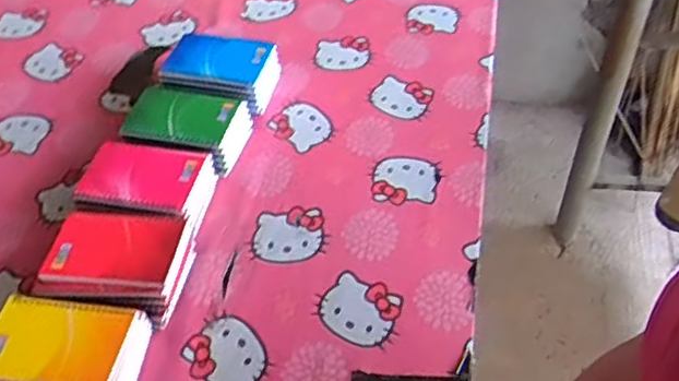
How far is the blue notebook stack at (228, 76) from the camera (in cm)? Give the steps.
Opposite edges: (172, 48), (276, 85)
Actual span ≈ 14.6 cm
Span in the image = √((276 − 172)² + (85 − 48)²) = 110 px
Focal length ≈ 670 px
Depth = focal length × actual span ÷ span in the image = 670 × 14.6 ÷ 110 = 88.9 cm
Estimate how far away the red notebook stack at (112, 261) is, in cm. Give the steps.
Opposite edges: (53, 242), (187, 276)
Actual span ≈ 14.3 cm
Span in the image = √((187 − 53)² + (276 − 242)²) = 138 px
Depth = focal length × actual span ÷ span in the image = 670 × 14.3 ÷ 138 = 69.4 cm
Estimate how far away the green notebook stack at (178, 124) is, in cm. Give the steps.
Opposite edges: (135, 101), (245, 145)
Actual span ≈ 14.7 cm
Span in the image = √((245 − 135)² + (145 − 101)²) = 118 px
Depth = focal length × actual span ÷ span in the image = 670 × 14.7 ÷ 118 = 83.5 cm
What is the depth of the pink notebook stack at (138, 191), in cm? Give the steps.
Opposite edges: (86, 168), (212, 195)
Actual span ≈ 14.7 cm
Span in the image = √((212 − 86)² + (195 − 168)²) = 129 px
Depth = focal length × actual span ÷ span in the image = 670 × 14.7 ÷ 129 = 76.3 cm
